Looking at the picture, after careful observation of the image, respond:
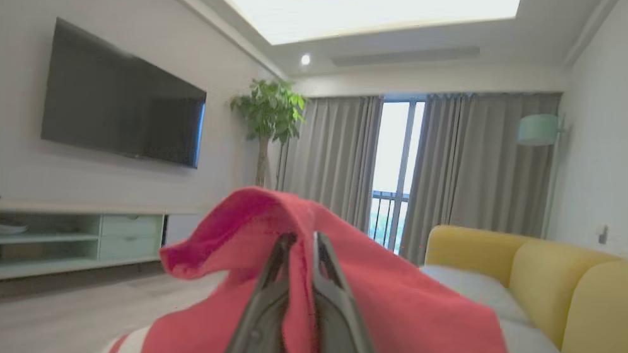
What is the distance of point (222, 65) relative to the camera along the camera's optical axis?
316.4 centimetres

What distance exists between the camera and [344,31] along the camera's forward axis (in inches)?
120.90

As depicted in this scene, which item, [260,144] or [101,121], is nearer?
[101,121]

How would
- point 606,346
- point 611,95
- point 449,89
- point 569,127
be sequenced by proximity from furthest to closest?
point 449,89 > point 569,127 > point 611,95 > point 606,346

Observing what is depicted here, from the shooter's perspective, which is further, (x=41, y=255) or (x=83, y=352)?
(x=41, y=255)

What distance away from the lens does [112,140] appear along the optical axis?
209.7 centimetres

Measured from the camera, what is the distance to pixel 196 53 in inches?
112.40

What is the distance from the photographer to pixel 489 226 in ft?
10.126

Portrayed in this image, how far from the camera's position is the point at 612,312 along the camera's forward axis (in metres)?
0.835

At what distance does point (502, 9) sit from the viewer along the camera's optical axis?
97.45 inches

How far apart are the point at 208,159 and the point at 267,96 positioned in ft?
2.831

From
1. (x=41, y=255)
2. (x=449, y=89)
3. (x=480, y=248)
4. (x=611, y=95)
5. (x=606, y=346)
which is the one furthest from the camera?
(x=449, y=89)

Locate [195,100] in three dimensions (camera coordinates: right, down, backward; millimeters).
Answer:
(-1030, -657, -2752)

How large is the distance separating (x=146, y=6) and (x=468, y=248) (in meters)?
3.042

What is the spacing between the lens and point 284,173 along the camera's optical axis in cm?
410.0

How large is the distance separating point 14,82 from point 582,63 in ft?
12.936

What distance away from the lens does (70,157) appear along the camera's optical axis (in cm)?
194.0

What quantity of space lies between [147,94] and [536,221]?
3545 millimetres

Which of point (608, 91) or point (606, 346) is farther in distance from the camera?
point (608, 91)

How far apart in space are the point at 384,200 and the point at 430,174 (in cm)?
59.6

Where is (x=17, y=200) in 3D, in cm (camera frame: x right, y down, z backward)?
(-167.3, 12.7, -162.4)

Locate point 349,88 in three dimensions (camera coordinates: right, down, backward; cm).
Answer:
(41.5, -102.6, -385.0)

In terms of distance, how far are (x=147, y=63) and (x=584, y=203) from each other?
3.148 meters
